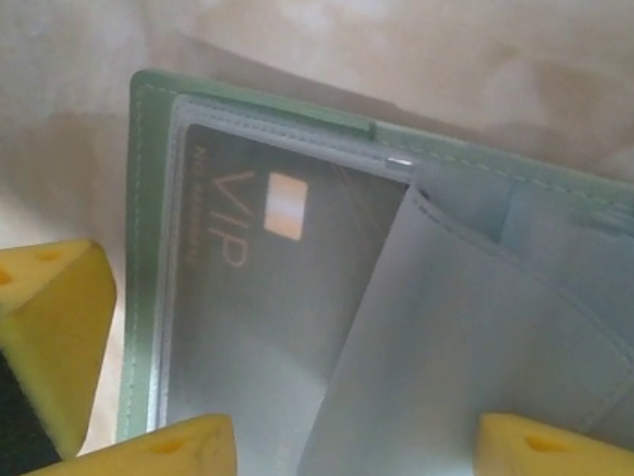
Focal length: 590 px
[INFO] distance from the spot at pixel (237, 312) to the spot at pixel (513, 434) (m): 0.06
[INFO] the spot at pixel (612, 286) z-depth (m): 0.08
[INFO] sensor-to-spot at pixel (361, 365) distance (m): 0.10
